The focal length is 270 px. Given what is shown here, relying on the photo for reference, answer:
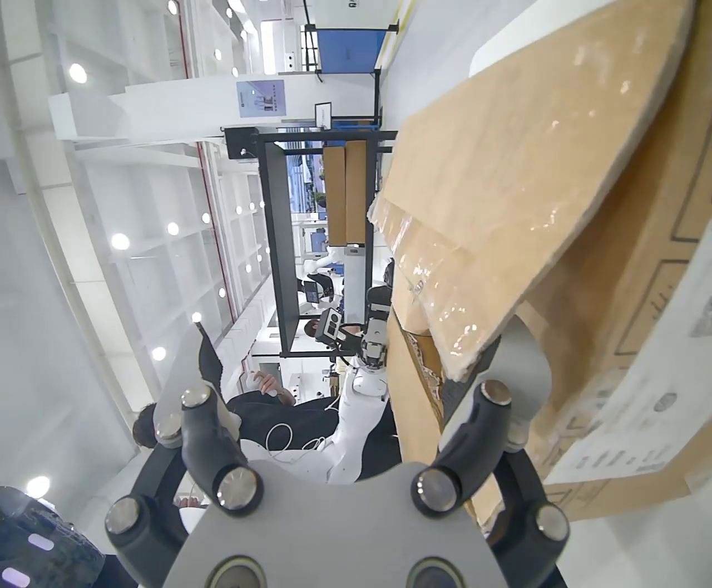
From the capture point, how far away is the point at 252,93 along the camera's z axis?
3518mm

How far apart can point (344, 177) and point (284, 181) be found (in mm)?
302

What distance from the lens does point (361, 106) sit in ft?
11.69

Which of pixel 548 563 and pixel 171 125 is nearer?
pixel 548 563

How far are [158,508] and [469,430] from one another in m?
0.08

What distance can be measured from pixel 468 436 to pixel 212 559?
0.06 metres

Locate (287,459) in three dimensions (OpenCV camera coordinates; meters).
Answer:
(-0.138, 0.374, 0.614)

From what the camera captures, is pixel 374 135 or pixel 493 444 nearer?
pixel 493 444

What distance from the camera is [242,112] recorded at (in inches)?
142.58

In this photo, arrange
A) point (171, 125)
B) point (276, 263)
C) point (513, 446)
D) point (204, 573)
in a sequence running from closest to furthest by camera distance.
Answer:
point (204, 573), point (513, 446), point (276, 263), point (171, 125)

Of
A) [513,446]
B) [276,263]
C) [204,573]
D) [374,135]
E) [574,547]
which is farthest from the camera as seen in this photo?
[276,263]

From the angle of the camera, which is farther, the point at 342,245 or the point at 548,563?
the point at 342,245

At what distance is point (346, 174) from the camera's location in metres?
0.79

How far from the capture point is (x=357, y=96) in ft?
11.54

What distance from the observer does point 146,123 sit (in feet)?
11.78

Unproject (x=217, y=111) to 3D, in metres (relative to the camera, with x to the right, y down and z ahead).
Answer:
(-1.837, -2.596, 3.614)

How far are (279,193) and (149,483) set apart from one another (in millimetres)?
962

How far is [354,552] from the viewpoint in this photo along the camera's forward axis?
0.175ft

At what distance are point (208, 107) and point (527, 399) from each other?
4842 millimetres

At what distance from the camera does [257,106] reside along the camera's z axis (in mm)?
3596

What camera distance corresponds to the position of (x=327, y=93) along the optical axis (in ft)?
11.52

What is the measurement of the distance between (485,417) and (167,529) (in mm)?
84

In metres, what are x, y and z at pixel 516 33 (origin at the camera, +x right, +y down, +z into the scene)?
(0.221, -0.344, 0.310)
